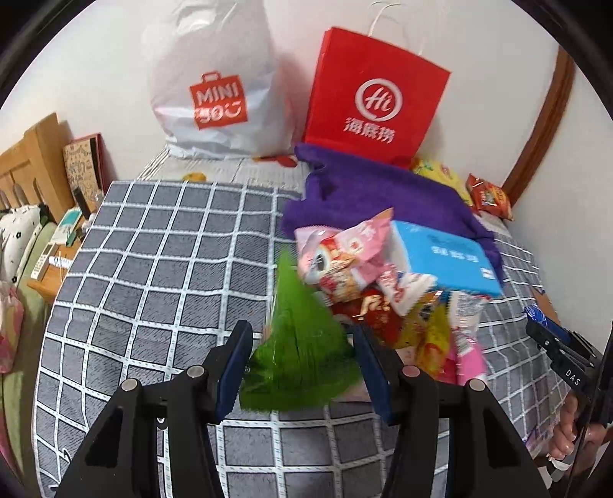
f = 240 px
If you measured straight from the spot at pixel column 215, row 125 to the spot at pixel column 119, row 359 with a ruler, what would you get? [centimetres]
35.5 cm

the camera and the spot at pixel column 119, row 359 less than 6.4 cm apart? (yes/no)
no

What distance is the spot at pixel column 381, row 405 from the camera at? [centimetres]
6.8 cm

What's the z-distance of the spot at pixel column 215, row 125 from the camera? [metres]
0.317 m

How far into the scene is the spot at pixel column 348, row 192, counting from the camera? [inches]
14.2 in

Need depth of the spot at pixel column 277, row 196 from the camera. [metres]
0.310 m

